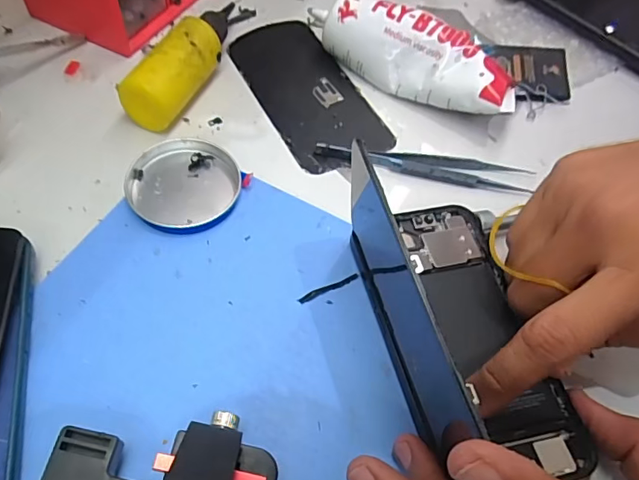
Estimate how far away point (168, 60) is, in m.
0.302
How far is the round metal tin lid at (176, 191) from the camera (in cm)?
27.4
